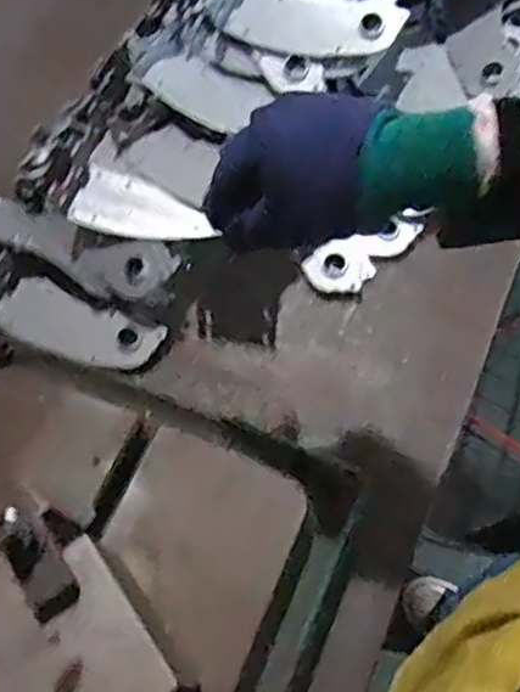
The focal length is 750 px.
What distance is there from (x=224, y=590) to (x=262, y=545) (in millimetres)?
44

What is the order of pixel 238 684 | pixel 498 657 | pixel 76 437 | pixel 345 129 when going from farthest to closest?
pixel 76 437 > pixel 238 684 > pixel 345 129 > pixel 498 657

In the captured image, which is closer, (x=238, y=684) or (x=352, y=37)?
(x=238, y=684)

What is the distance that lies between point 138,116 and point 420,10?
0.978ft

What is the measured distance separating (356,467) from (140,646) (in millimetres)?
235

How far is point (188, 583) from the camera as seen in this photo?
570 mm

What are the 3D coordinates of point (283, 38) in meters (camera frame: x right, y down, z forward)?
(0.024, -0.302, 0.746)

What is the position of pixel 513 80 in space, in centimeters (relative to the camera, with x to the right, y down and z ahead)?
(24.1, -25.2, 70.5)

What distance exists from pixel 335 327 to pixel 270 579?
246 mm

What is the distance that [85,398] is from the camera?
2.100 feet

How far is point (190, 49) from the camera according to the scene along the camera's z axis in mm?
758

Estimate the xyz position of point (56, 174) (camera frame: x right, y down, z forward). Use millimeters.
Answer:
(-186, -157, 711)

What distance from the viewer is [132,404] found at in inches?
25.00

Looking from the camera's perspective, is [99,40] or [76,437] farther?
[99,40]

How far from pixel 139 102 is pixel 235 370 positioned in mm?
280

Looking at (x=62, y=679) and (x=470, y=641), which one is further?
(x=62, y=679)

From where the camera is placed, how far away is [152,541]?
1.898 ft

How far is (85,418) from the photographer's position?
630mm

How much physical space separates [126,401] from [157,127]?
28.3cm

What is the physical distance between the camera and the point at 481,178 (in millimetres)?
402

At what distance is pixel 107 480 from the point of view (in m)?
0.603

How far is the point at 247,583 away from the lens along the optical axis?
0.574 metres

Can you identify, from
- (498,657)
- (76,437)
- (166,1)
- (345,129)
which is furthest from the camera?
(166,1)
